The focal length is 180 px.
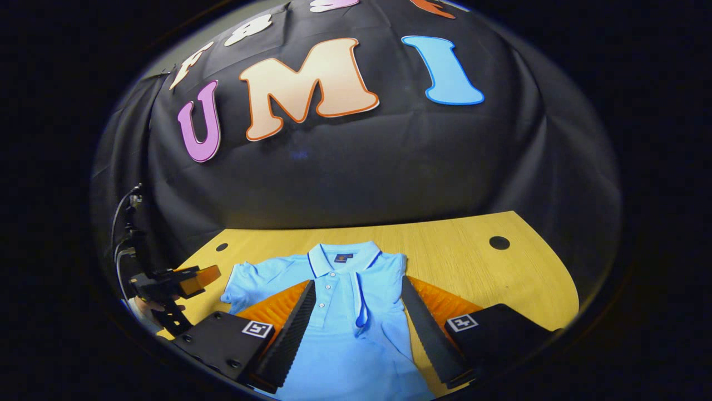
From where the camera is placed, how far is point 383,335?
0.607 feet

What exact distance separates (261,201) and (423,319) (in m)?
0.535

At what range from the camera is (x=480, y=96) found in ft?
0.924

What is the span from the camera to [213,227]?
568mm

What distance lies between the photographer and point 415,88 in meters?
0.306

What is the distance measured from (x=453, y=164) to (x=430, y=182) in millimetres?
82

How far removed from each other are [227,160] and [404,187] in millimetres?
521

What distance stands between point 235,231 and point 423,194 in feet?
2.275

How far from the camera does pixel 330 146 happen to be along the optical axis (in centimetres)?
39.1

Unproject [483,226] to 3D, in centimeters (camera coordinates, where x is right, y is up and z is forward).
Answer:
(33.3, -6.3, 37.6)

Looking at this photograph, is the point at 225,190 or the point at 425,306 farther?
the point at 225,190

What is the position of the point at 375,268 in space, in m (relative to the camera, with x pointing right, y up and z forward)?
(0.037, -0.137, 0.320)

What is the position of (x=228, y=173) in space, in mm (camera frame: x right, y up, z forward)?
(-394, 111, 432)

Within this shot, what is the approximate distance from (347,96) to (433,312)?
0.436 m

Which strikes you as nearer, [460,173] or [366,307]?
[366,307]

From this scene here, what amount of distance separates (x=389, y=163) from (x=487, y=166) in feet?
0.931

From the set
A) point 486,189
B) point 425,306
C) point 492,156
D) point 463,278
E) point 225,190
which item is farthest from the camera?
point 225,190

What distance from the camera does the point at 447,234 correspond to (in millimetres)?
389

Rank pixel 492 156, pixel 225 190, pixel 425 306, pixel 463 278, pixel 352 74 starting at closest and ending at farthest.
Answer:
pixel 425 306 < pixel 463 278 < pixel 352 74 < pixel 492 156 < pixel 225 190

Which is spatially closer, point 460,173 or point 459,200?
point 460,173

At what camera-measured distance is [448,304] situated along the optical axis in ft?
0.284

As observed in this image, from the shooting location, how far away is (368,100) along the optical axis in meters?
0.332

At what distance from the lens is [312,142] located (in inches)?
15.31
